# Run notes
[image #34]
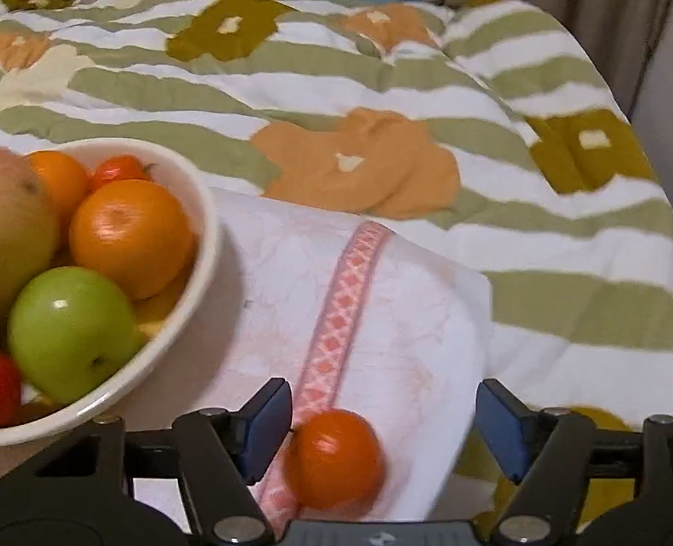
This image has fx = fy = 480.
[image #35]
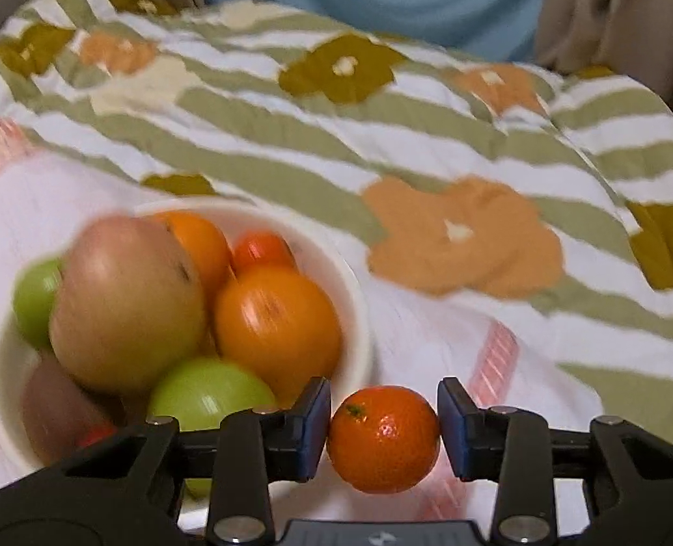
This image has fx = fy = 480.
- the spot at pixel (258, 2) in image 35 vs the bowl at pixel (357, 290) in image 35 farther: The spot at pixel (258, 2) in image 35.
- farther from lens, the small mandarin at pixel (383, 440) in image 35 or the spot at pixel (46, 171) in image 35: The spot at pixel (46, 171) in image 35.
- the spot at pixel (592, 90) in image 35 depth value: 86.2cm.
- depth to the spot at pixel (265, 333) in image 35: 20.5cm.
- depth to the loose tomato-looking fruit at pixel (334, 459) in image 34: 13.8cm.
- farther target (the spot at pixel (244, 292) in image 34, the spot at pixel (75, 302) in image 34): The spot at pixel (244, 292) in image 34.
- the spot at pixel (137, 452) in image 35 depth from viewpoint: 8.6cm.
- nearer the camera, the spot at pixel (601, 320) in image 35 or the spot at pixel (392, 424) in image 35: The spot at pixel (392, 424) in image 35.
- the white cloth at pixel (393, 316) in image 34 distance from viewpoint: 22.1cm.
